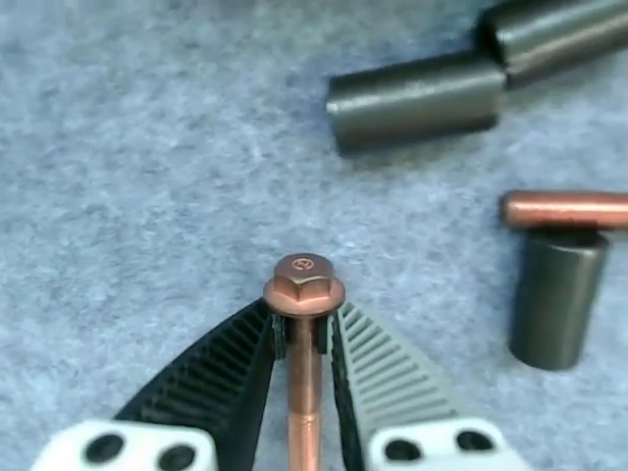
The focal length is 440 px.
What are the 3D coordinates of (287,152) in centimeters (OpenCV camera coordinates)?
(-0.6, -2.0, 10.7)

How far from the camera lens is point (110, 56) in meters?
0.099

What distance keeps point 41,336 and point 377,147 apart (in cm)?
10.9

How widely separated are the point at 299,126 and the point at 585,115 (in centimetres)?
6.6

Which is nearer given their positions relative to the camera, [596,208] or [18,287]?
[596,208]

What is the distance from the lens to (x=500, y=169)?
107mm

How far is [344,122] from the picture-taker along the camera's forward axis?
0.090 metres

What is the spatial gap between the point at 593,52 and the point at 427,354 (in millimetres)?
84

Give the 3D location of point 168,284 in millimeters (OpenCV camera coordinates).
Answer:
(-39, 13, 121)

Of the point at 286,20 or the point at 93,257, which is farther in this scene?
the point at 93,257

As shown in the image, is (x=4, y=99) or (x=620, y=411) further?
(x=620, y=411)

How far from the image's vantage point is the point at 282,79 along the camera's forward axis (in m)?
0.100

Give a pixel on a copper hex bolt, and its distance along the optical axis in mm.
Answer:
(302, 285), 104 mm

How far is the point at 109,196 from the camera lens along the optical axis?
11.2 centimetres

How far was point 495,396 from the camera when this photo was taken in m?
0.132

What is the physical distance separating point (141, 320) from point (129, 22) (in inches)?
3.01

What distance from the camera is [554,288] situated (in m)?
0.102

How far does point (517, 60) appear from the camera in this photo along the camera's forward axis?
0.085 meters
